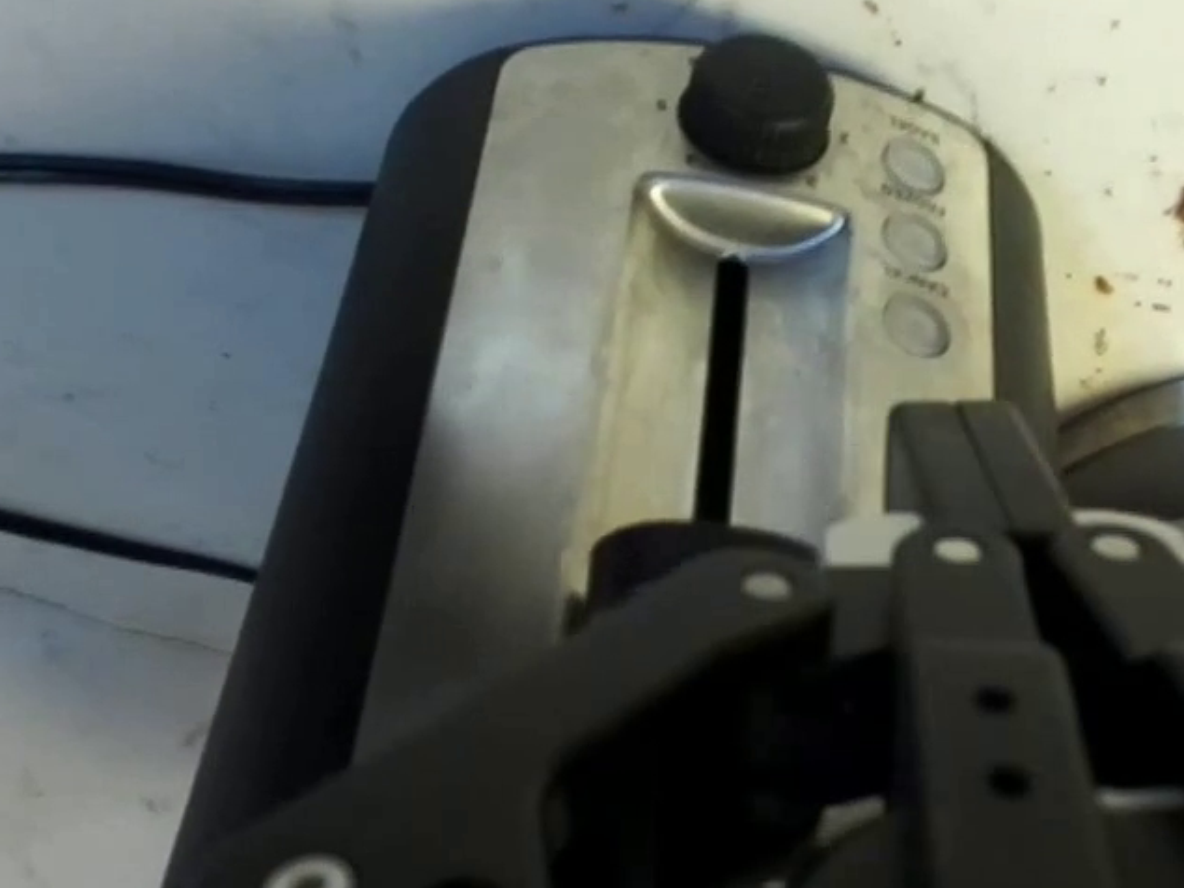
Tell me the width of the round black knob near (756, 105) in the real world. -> 26 mm
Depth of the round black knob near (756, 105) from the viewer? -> 238 mm
